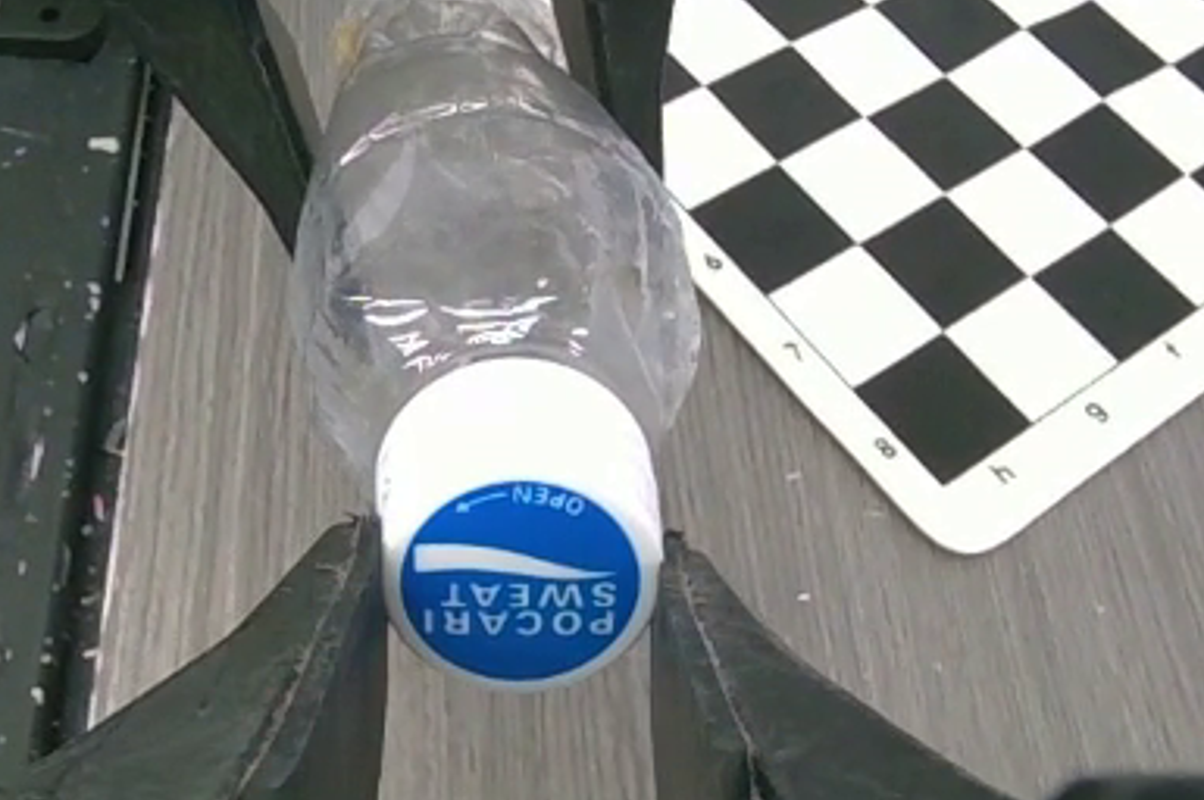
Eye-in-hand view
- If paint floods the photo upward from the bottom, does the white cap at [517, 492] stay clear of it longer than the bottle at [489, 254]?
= no
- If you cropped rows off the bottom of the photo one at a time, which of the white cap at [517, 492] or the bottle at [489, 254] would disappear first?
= the white cap
